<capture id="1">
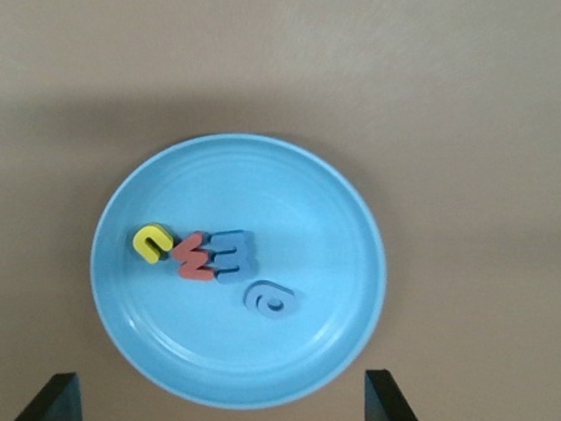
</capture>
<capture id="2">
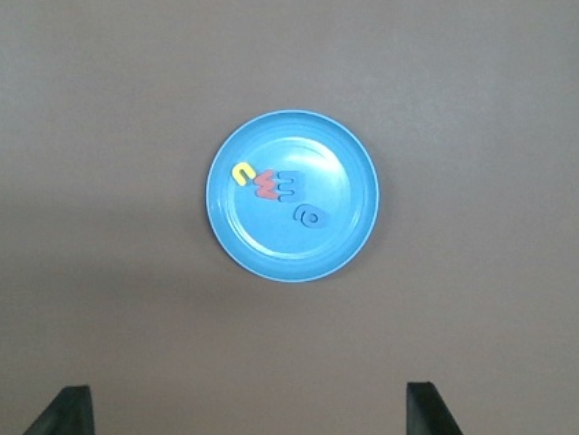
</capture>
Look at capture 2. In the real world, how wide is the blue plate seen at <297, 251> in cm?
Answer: 19.8 cm
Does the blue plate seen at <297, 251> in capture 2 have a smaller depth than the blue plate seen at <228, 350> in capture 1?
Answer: no
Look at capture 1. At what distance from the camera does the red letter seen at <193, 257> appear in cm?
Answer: 33.5 cm
